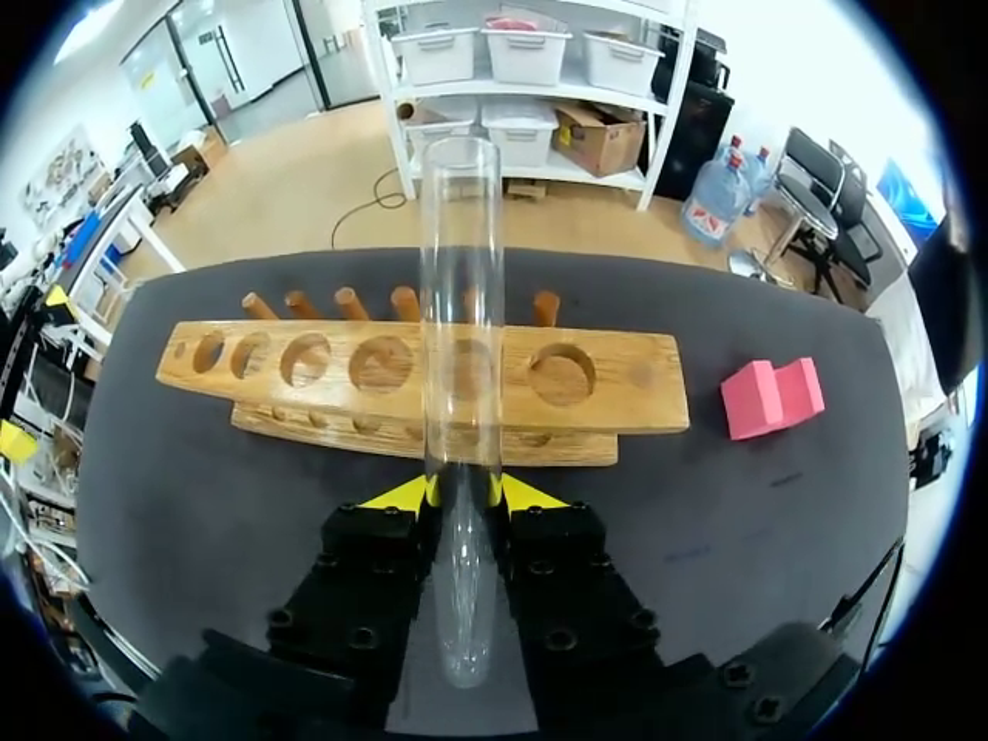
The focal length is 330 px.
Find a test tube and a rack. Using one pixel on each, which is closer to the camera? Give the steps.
Test tube: at (460, 165), depth ≈ 8.6 cm
Rack: at (575, 88), depth ≈ 84.5 cm
Depths: 8.6 < 84.5
Closer to the camera: test tube
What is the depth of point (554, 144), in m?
1.260
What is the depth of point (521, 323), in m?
0.207
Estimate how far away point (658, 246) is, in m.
1.233
